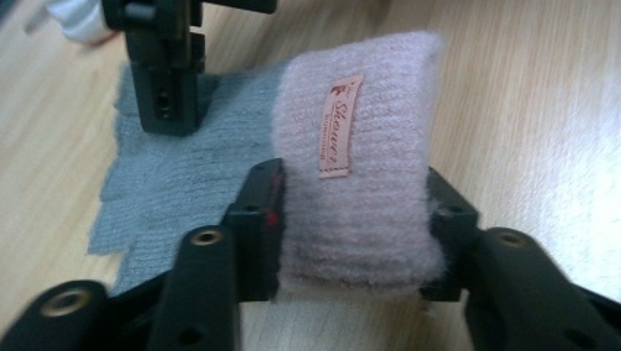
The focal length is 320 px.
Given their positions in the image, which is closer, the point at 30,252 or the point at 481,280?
the point at 481,280

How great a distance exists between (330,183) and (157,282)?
5.0cm

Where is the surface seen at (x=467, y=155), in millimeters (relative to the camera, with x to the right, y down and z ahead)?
(56, -7, 113)

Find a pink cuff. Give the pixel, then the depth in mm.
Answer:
(359, 168), 89 mm

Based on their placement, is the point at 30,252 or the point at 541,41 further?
the point at 30,252

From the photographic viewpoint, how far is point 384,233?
0.081 meters

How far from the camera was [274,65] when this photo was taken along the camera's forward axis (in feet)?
0.531

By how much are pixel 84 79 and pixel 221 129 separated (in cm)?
17.5

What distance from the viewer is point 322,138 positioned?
97 mm

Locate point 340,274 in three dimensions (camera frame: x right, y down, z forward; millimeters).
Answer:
(8, 27, 87)

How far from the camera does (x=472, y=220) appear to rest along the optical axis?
2.74 inches

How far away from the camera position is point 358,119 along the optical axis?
0.307 ft

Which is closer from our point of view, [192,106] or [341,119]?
[341,119]

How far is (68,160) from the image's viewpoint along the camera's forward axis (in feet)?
0.682

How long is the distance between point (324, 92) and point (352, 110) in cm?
1.4

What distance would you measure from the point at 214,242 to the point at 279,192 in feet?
0.082

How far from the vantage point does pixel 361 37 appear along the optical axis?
15.3 cm

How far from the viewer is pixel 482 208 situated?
0.104 metres
